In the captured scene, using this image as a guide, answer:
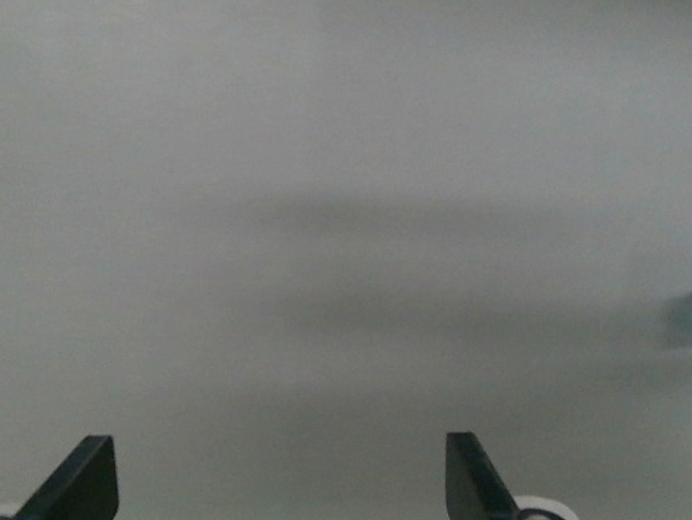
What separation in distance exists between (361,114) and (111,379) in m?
0.340

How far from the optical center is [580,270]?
58.3cm

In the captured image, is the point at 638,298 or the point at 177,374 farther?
the point at 638,298

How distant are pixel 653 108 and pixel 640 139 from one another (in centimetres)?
3.0

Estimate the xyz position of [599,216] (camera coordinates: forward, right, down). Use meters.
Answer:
(0.568, 0.249, -0.043)

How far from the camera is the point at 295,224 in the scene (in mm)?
517

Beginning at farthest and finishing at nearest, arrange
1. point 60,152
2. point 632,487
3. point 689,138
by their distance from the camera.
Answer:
point 632,487 → point 689,138 → point 60,152

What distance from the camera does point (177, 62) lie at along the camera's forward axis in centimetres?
45.9

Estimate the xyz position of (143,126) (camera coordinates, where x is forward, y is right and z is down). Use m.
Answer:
(0.469, -0.171, -0.113)

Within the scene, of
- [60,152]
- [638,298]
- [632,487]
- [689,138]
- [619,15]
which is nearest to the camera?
[60,152]

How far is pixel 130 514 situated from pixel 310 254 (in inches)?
13.15

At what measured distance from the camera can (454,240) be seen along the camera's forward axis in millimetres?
549

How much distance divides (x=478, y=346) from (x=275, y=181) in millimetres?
268

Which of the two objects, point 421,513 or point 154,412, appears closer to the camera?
point 154,412

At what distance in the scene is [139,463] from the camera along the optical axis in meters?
0.561

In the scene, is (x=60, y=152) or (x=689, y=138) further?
(x=689, y=138)

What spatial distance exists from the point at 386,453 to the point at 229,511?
177 millimetres

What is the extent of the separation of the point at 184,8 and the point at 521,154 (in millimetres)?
324

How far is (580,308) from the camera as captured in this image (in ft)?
1.956

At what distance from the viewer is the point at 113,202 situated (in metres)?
0.483

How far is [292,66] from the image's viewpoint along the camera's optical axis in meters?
0.476

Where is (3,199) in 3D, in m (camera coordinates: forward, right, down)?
(0.466, -0.293, -0.052)

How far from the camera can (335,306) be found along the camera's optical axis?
1.795 ft
